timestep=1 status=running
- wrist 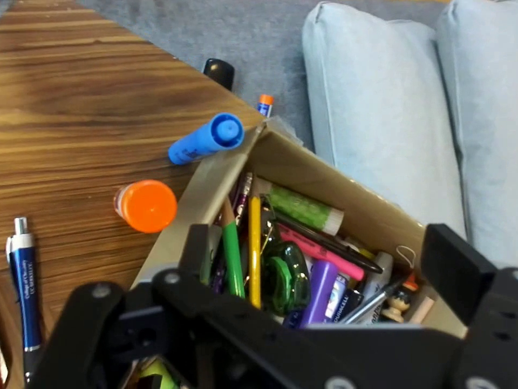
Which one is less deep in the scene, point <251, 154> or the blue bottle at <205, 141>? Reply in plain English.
Should be the blue bottle at <205, 141>.
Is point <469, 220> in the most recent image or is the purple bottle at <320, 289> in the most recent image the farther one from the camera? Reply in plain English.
Point <469, 220> in the most recent image lies farther out.
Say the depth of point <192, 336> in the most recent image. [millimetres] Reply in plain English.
Depth: 97 millimetres.
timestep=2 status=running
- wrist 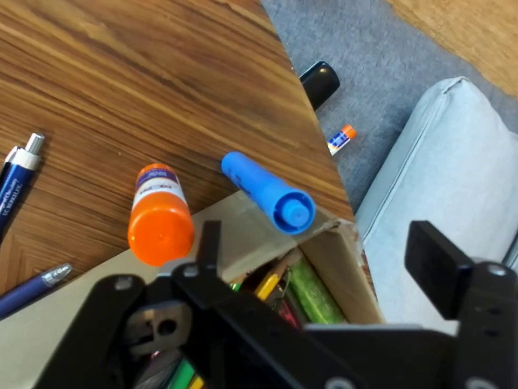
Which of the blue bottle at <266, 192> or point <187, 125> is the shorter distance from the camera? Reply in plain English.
The blue bottle at <266, 192> is closer.
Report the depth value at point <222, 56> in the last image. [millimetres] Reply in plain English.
Its depth is about 245 millimetres.
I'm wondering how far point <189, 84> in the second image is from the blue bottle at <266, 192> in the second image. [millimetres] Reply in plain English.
Roughly 111 millimetres.
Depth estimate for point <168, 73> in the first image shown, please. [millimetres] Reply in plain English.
Roughly 298 millimetres.
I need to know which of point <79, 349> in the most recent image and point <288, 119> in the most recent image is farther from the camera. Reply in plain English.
That's point <288, 119> in the most recent image.
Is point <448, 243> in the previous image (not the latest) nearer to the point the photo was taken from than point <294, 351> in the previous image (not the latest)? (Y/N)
N
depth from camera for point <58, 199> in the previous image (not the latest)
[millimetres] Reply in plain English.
Point <58, 199> in the previous image (not the latest) sits about 271 millimetres away.
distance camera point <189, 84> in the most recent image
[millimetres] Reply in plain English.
244 millimetres.
